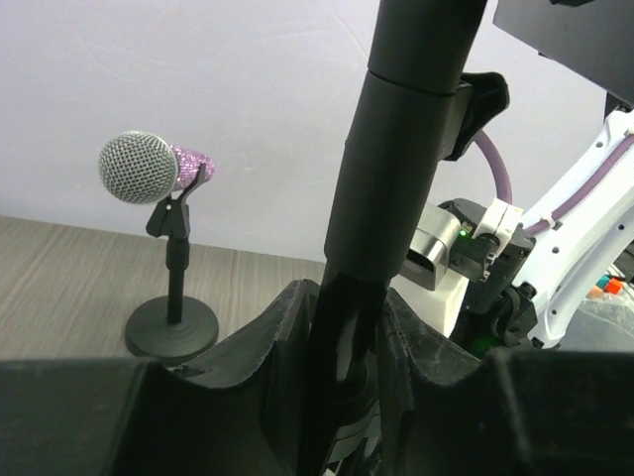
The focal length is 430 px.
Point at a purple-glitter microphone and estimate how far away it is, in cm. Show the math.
Pixel: (148, 168)
Opposite edges: (141, 203), (165, 142)
Apparent size = √((165 − 141)² + (203 − 142)²) = 66 px
Physical size ≈ 4.6 cm
Distance = focal length × physical size ÷ apparent size = 430 × 4.6 ÷ 66 = 30.0 cm
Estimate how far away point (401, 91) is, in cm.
8.6
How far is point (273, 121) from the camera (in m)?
0.62
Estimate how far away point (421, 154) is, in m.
0.09
